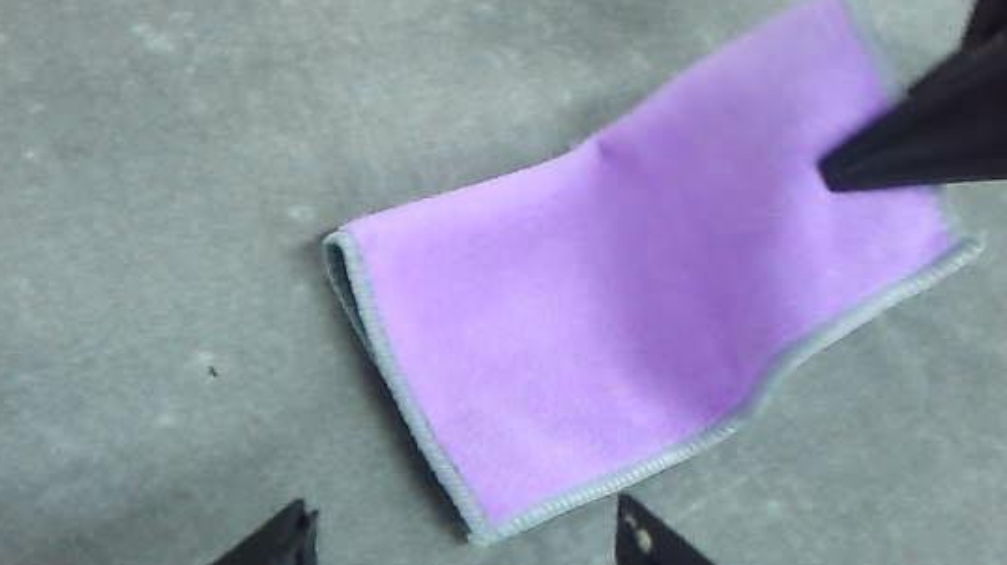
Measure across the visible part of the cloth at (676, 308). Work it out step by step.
Physical span ≈ 13.1 cm
Edges: (594, 138), (734, 427)
Span in the image = √((734 − 594)² + (427 − 138)²) = 321 px
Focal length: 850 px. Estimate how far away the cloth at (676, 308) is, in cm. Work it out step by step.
Depth = focal length × physical span / span in the image = 850 × 13.1 / 321 = 34.7 cm
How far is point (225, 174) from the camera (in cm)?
31.6
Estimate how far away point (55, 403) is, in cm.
26.3
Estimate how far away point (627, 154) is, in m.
0.35
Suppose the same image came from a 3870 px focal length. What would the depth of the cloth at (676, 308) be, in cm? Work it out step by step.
Depth = focal length × physical span / span in the image = 3870 × 13.1 / 321 = 157.9 cm
